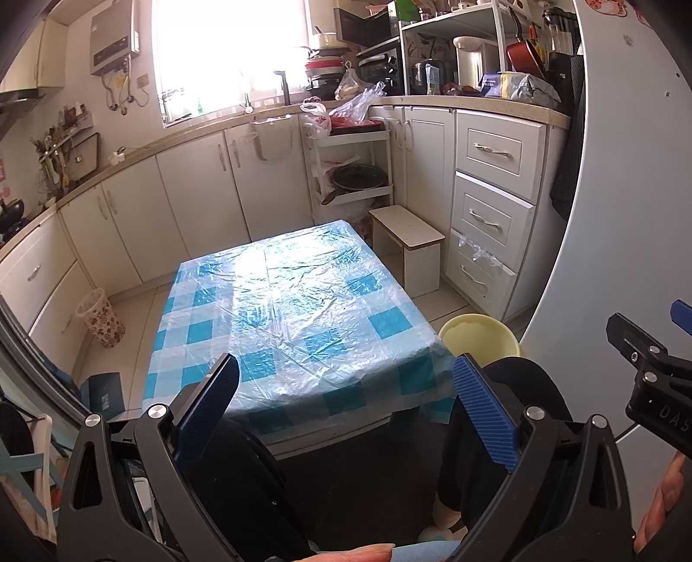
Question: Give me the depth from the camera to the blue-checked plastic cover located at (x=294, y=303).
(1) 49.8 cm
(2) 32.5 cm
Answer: (1) 49.8 cm

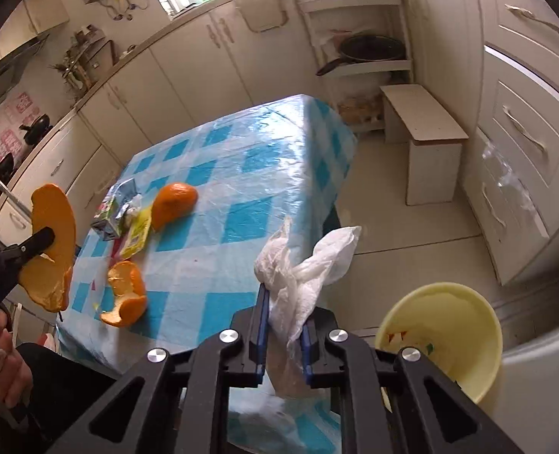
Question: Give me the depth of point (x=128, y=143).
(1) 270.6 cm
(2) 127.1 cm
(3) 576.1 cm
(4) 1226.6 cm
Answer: (2) 127.1 cm

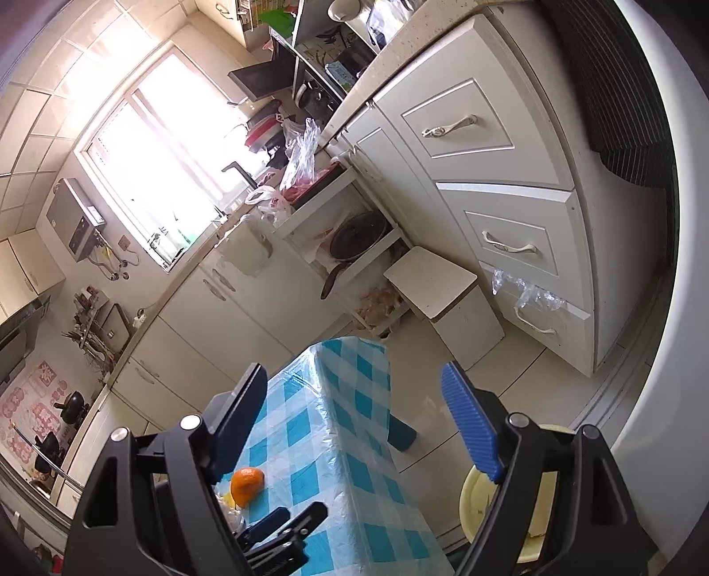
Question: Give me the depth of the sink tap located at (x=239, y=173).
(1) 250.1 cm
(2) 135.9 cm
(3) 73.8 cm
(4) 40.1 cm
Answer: (2) 135.9 cm

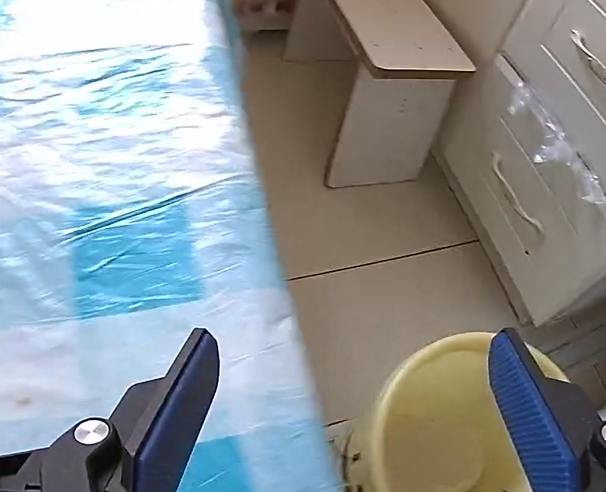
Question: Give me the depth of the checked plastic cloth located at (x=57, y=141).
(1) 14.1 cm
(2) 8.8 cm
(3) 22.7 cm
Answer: (3) 22.7 cm

